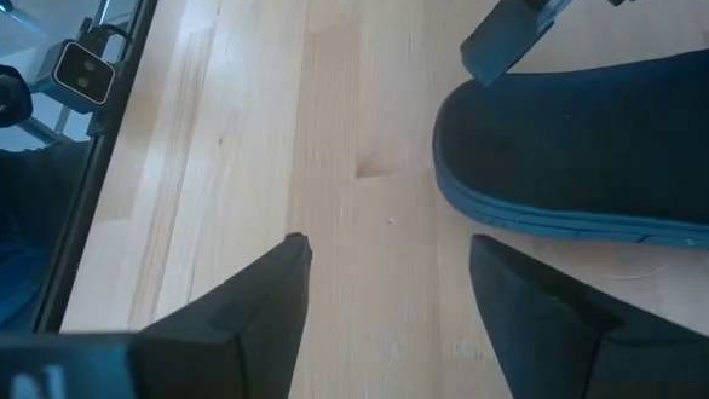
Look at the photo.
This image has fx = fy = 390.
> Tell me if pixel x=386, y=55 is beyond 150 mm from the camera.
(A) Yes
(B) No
A
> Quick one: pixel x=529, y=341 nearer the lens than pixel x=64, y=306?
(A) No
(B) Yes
B
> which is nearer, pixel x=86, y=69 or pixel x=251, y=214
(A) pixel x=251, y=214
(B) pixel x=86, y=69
A
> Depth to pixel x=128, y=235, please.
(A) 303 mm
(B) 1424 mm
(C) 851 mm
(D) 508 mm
A
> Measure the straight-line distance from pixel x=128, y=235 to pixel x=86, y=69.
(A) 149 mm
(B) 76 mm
A
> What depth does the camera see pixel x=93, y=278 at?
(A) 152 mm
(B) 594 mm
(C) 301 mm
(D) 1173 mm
C
